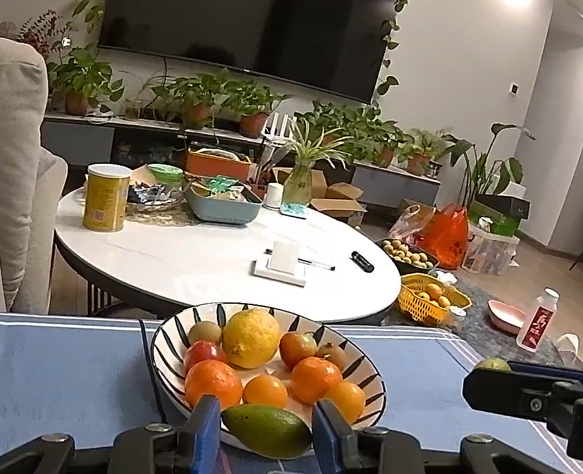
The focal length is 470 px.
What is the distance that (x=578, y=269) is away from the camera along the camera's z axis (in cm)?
418.2

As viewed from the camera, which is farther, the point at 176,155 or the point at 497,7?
the point at 497,7

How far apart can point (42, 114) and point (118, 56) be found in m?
2.03

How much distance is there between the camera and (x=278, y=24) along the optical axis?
248.5 centimetres

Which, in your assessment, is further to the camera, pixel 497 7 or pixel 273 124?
pixel 497 7

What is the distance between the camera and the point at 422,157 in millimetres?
3045

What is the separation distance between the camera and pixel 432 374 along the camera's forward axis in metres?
0.45

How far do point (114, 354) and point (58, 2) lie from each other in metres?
2.36

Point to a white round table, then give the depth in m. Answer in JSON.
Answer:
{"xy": [200, 261], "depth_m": 0.854}

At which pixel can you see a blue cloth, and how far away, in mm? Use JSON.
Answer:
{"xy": [10, 375], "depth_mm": 287}

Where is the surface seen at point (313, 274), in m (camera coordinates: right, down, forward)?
(0.043, 0.073, 0.924)

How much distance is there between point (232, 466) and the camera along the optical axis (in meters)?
0.28

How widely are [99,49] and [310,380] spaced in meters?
2.36

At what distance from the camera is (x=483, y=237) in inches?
108.04

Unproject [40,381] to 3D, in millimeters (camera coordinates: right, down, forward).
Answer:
(-180, 99, 294)

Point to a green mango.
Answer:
[267, 430]

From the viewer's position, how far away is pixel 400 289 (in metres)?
0.99

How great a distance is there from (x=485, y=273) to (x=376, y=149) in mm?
1057

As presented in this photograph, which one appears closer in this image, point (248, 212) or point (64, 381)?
point (64, 381)

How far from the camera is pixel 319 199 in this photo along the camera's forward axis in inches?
94.73

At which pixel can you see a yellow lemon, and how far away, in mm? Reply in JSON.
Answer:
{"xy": [251, 338], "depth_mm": 359}

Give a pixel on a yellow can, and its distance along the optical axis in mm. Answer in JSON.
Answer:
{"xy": [105, 198], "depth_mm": 850}

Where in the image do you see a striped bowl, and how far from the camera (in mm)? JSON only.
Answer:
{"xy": [364, 366], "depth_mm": 381}
